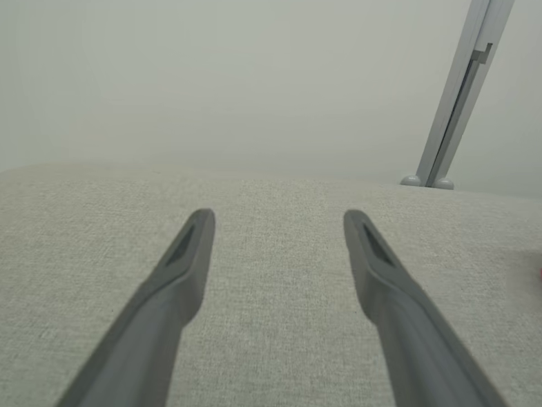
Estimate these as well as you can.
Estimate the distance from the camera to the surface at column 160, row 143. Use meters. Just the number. 0.700
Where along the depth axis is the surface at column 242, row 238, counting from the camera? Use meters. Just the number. 0.285
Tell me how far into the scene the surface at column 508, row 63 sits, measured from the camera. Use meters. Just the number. 0.560
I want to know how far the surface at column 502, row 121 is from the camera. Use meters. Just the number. 0.614
